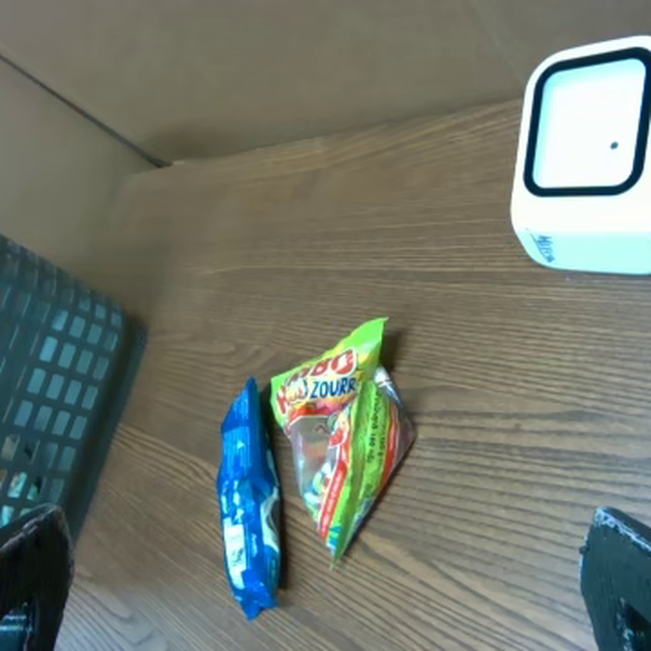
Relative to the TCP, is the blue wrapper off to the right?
No.
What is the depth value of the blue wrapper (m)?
The depth is 0.485 m.
